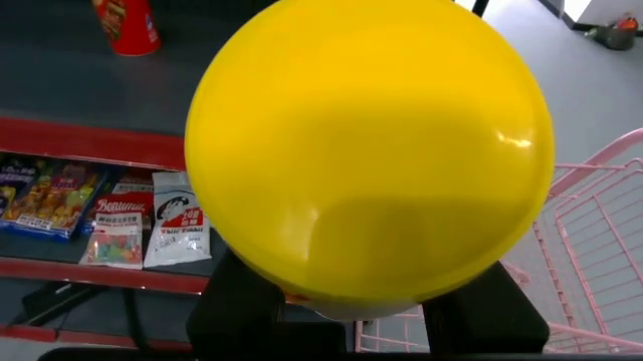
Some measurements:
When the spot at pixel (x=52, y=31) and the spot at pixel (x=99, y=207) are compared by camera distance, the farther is the spot at pixel (x=99, y=207).
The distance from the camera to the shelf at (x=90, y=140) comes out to 15 in.
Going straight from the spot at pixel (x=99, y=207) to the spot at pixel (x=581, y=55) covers 128 in.
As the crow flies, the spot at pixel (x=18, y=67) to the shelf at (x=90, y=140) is 7 in.
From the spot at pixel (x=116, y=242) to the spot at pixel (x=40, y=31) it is 16 in.
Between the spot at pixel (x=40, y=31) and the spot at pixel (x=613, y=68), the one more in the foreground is the spot at pixel (x=40, y=31).
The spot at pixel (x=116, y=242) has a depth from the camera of 28 in.
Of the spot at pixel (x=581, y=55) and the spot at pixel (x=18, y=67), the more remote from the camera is the spot at pixel (x=581, y=55).
